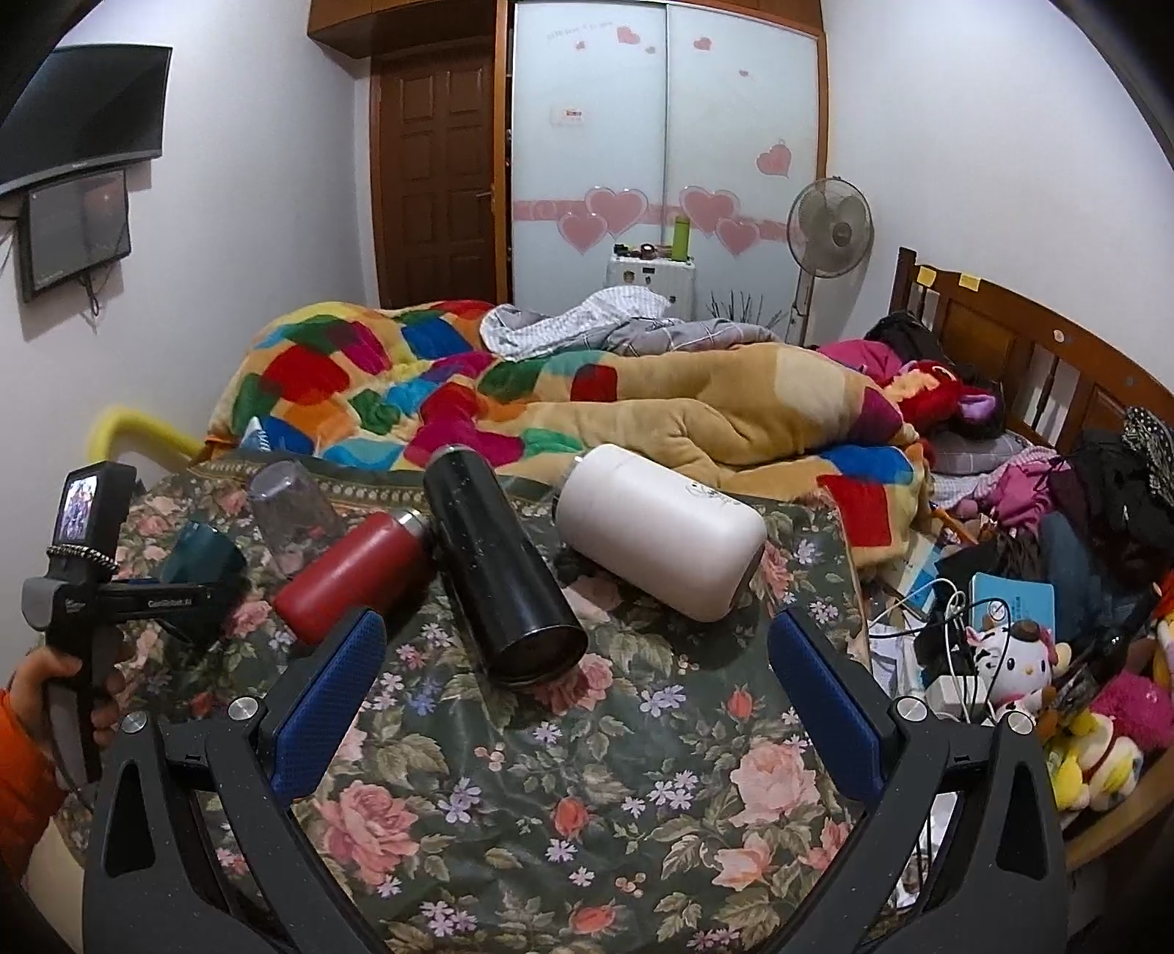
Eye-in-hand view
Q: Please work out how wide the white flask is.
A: 7.8 cm.
